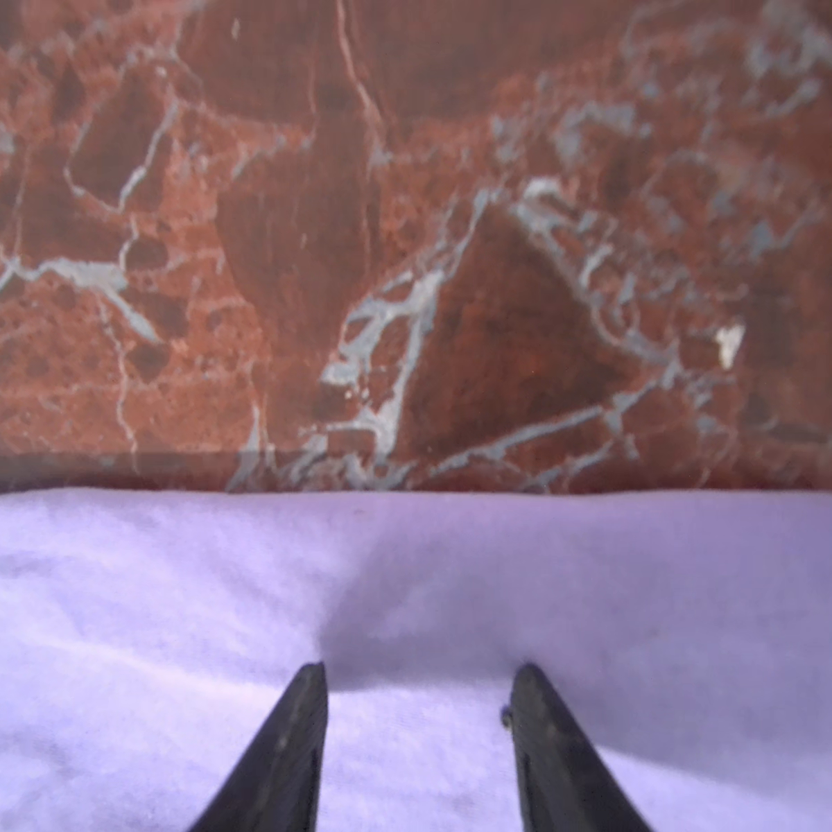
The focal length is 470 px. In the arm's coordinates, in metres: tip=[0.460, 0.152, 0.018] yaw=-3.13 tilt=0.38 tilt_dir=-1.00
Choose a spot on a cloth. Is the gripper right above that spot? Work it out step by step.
Cloth: pixel (35, 660)
Where the gripper would land: (408, 685)
Gap right in the picture ≈ -0.093 m
Gap up in the picture ≈ -0.006 m (measured in the arm's xy plane; from this camera angle, the point appears above the landing spot)
Picture right, in the arm's axes = (cos(yaw), sin(yaw)) = (cos(-3.13), sin(-3.13)) = (-1.000, -0.012)
Picture up, in the arm's axes = (-sin(yaw), cos(yaw)) = (0.012, -1.000)
Move = gap right × picture right + gap up × picture up = -0.093 × (-1.000, -0.012) + (-0.006) × (0.012, -1.000) = (0.093, 0.007) m
Goal = tip + move = (0.460, 0.152) + (0.093, 0.007) = (0.553, 0.159) m
Length of the move = √(0.093² + 0.007²) = 0.093 m
Lined up (within 0.02 m)? 0.093 ≥ 0.02, so no
